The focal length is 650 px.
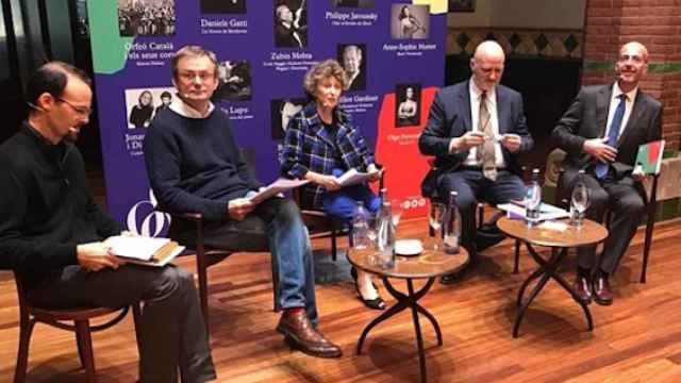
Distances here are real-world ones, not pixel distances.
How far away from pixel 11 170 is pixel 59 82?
1.07 ft

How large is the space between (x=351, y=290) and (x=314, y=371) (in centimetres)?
89

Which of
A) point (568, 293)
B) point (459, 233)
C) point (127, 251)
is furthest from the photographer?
point (568, 293)

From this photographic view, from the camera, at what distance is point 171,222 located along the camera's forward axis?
286cm

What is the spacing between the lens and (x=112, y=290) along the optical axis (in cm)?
215

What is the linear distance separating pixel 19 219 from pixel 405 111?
287cm

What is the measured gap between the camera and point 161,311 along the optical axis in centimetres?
218

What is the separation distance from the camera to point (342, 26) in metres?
4.07

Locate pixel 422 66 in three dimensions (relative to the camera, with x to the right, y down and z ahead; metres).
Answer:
(0.56, -0.85, 4.42)

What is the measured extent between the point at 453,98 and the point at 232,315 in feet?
5.53

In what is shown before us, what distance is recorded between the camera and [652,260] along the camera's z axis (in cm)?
399

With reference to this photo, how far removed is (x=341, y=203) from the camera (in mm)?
3328

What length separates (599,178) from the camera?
360 centimetres

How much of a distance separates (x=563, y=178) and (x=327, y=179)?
1.38 meters

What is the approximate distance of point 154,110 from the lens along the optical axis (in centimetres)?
368

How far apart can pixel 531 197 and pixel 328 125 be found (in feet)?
3.62

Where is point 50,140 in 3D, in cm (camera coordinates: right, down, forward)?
(-98, -17, 220)

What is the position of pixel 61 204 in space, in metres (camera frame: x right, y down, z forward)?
(-0.96, 0.05, 2.24)

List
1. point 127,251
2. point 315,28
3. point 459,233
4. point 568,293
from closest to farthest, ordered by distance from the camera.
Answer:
point 127,251
point 459,233
point 568,293
point 315,28

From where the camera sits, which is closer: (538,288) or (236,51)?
(538,288)

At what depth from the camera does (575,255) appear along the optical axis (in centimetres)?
407

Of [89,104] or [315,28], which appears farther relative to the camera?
[315,28]
